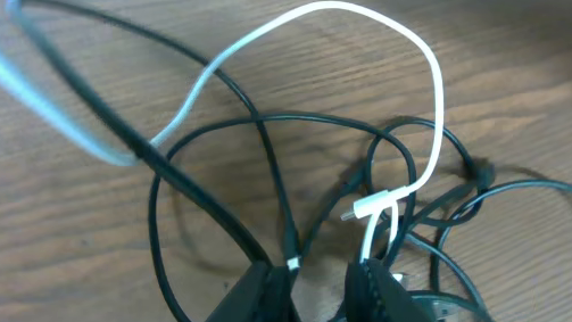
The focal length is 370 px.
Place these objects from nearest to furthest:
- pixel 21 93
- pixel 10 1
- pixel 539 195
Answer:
pixel 539 195
pixel 21 93
pixel 10 1

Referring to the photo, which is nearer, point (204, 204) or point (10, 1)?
point (204, 204)

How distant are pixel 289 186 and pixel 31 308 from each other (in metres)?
0.17

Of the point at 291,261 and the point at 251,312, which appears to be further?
the point at 291,261

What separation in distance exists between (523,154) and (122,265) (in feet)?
0.95

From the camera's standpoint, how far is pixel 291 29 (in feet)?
0.98

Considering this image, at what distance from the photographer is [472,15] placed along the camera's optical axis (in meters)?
0.31

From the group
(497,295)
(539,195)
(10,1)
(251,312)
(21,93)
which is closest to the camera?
(251,312)

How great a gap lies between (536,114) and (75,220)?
0.34 metres

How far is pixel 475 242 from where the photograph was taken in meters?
0.24

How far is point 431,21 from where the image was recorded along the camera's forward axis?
0.30 m

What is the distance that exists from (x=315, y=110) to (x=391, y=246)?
110mm

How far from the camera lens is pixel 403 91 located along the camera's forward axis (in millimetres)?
280

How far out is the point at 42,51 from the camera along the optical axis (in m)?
0.29

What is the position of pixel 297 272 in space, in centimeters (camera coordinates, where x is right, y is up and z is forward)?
(0.8, -7.0, 23.4)

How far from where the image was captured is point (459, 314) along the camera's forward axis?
22.5 cm

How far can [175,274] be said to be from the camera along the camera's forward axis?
0.23m

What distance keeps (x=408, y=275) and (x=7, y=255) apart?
248mm

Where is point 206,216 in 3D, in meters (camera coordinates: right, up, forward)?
(-0.051, -0.036, 0.246)

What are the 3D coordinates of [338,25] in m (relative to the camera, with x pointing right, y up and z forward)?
(0.044, 0.112, 0.301)

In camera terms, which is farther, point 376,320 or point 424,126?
point 424,126

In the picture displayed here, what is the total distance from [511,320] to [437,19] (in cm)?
23.8

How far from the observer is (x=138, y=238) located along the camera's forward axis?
24.1cm
